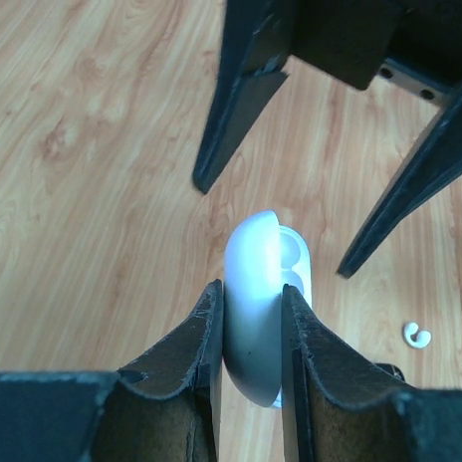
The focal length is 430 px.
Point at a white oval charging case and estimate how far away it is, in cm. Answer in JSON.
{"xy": [268, 254], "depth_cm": 13.8}
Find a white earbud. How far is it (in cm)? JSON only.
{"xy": [417, 339], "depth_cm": 45.8}
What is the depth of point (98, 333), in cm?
37.3
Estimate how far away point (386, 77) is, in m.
0.18
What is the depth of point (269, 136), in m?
0.54
